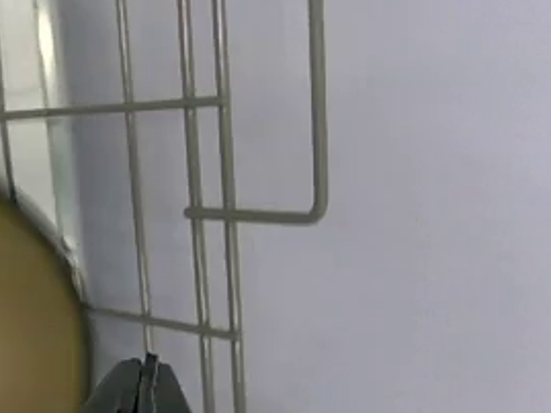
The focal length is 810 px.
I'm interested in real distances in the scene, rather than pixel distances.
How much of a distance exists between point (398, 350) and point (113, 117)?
0.613ft

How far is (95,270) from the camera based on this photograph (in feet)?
1.476

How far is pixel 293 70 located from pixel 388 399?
0.170 m

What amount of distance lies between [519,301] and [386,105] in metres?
0.105

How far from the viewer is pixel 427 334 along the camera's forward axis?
0.390 m

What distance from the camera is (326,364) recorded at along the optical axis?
0.428 metres

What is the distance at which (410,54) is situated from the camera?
37.1 cm

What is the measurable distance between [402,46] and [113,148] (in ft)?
0.508

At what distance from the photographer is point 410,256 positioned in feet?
1.273

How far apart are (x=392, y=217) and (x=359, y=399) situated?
10.0 cm

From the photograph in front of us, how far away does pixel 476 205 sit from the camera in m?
0.364

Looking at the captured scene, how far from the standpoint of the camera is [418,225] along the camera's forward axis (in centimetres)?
38.3

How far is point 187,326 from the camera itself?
409mm

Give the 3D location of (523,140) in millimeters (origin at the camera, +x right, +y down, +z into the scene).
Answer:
(100, -26, 348)

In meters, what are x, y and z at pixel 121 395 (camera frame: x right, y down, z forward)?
(-0.023, 0.029, 0.119)

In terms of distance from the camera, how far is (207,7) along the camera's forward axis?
0.382 meters

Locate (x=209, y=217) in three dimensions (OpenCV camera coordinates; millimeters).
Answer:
(-32, 6, 388)

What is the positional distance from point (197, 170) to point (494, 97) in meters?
0.134
